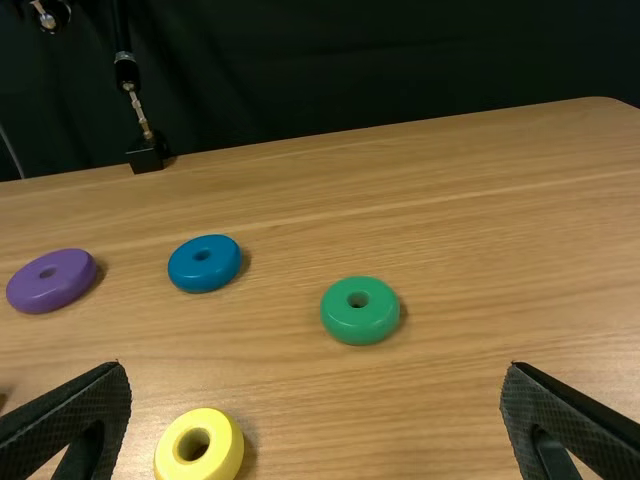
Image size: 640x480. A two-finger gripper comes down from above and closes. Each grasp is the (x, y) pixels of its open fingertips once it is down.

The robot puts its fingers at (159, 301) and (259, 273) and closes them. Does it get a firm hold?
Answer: No

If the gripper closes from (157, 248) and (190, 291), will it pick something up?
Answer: No

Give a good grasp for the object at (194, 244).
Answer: [[160, 285], [251, 251]]

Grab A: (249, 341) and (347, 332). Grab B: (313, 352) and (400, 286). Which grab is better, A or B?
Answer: B

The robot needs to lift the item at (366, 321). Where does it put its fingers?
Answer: [[307, 320], [413, 313]]

